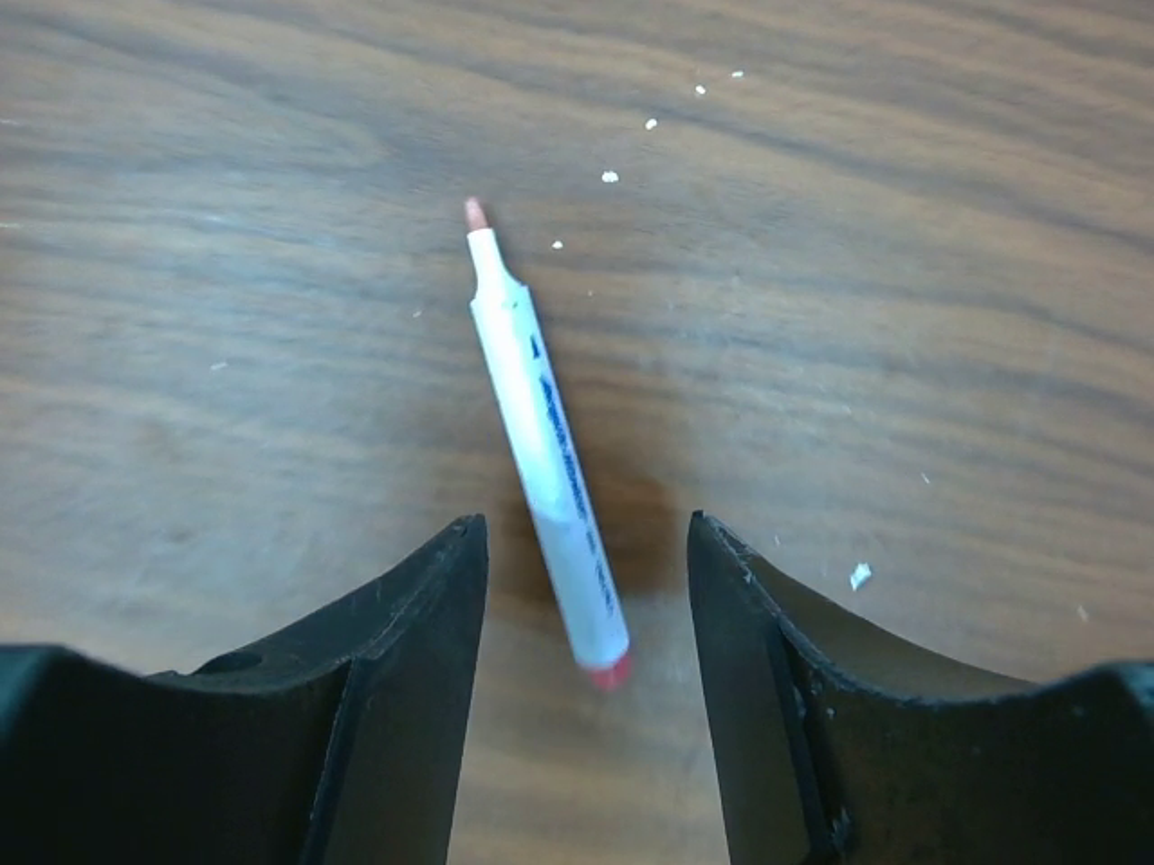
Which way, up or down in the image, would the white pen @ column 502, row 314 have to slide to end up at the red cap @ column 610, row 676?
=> down
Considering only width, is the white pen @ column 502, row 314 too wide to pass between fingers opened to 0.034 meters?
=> no
